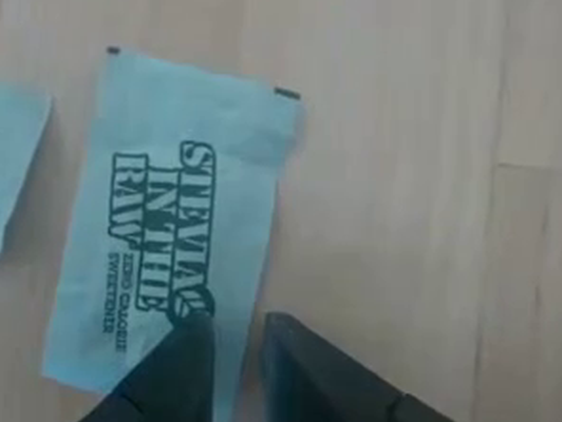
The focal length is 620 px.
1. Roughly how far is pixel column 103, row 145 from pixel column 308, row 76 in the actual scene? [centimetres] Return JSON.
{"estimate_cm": 3.8}
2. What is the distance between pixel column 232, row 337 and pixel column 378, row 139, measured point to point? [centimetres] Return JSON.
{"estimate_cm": 4.2}
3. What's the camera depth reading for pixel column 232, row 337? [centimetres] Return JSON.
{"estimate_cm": 10.5}
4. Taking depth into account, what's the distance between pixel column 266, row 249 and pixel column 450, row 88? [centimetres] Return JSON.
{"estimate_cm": 4.2}
